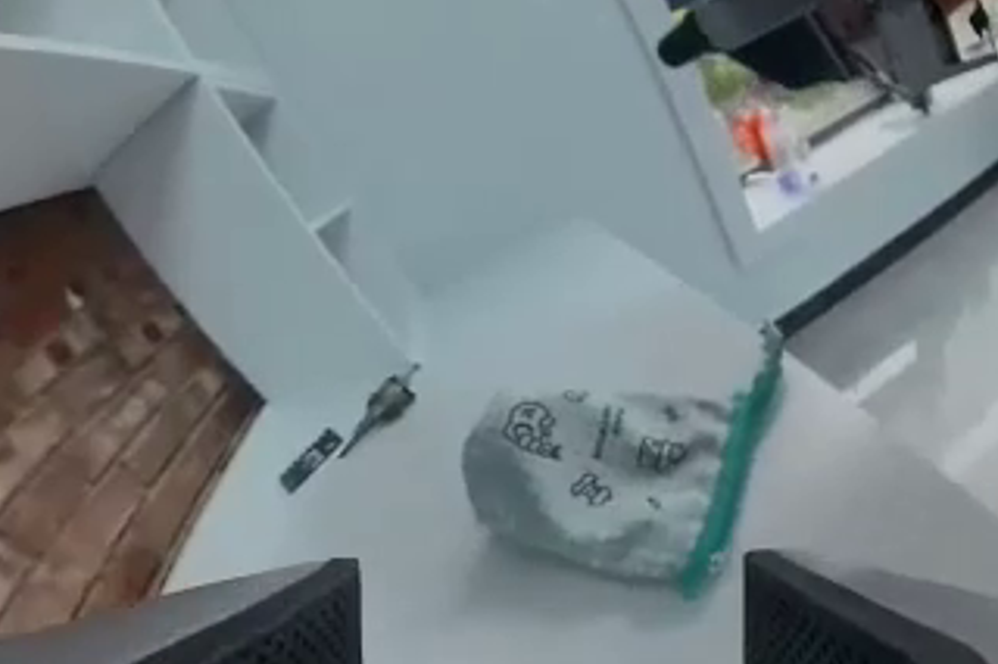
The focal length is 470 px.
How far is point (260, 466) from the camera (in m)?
0.575
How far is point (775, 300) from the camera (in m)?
1.359
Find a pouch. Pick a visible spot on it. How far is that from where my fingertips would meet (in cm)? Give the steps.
Where the fingertips would meet: at (581, 548), depth ≈ 11.0 cm
Pouch: at (597, 472), depth ≈ 29.3 cm
Forward = object depth - fingertip depth = 29.3 - 11.0 = 18.3 cm
Right of the fingertips ≈ 2.3 cm
Down from the fingertips ≈ 3.7 cm
Total distance = √(forward² + right² + down²) = √(18.3² + 2.3² + 3.7²) = 18.8 cm
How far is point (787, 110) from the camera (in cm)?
137.5
